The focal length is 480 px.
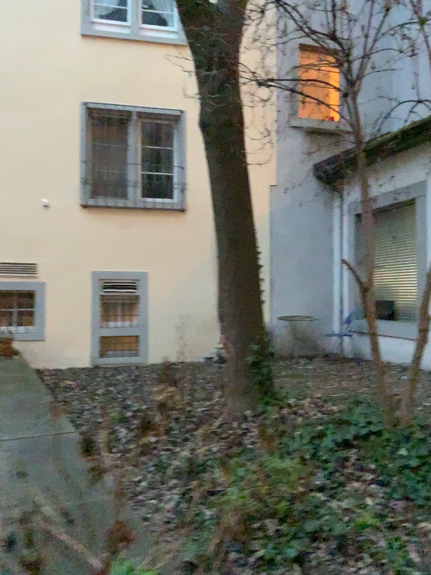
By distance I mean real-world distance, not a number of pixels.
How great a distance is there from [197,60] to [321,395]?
8.18ft

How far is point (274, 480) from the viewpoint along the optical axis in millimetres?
2553

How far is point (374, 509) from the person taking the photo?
2346mm

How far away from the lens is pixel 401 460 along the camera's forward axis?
2721 mm

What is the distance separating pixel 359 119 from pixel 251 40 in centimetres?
97

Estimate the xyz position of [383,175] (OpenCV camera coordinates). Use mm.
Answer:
(1291, -808, 3643)

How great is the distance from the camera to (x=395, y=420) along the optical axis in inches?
121

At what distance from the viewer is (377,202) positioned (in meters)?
3.71

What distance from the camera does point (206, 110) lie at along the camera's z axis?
3391 millimetres

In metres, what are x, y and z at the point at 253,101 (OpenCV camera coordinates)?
(0.29, -1.33, 3.53)

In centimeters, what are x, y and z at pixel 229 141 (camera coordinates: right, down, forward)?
(11, -105, 360)

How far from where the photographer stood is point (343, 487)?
2555 millimetres

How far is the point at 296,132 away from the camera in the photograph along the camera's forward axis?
12.0 feet

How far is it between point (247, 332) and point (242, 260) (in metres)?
0.56

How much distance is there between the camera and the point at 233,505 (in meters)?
2.23

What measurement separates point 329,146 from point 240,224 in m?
0.98

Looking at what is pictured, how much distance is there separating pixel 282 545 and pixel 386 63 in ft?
8.29

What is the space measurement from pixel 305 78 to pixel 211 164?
4.35 feet
